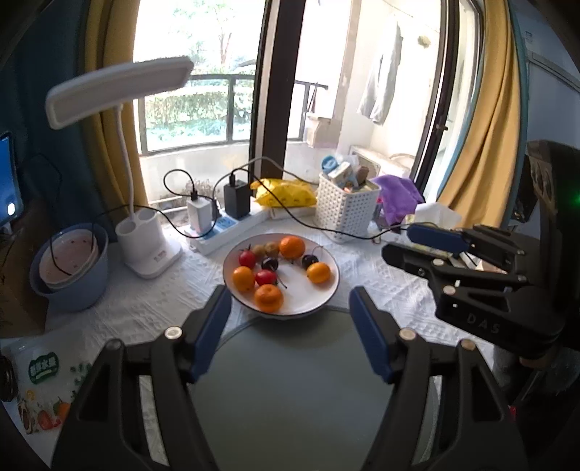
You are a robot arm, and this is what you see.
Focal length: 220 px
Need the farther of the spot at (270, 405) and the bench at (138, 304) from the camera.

The bench at (138, 304).

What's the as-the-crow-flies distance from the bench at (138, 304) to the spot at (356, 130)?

244.2 cm.

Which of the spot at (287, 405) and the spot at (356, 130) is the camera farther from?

The spot at (356, 130).

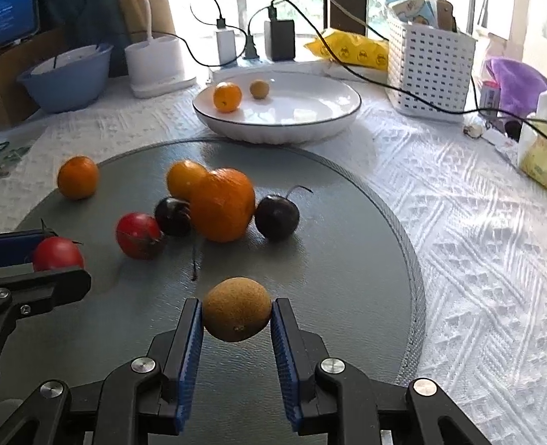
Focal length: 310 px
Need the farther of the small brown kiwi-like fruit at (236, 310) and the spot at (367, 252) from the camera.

The spot at (367, 252).

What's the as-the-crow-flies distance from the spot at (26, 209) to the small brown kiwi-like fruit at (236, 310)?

25.2 cm.

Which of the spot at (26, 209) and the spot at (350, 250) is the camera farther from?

The spot at (26, 209).

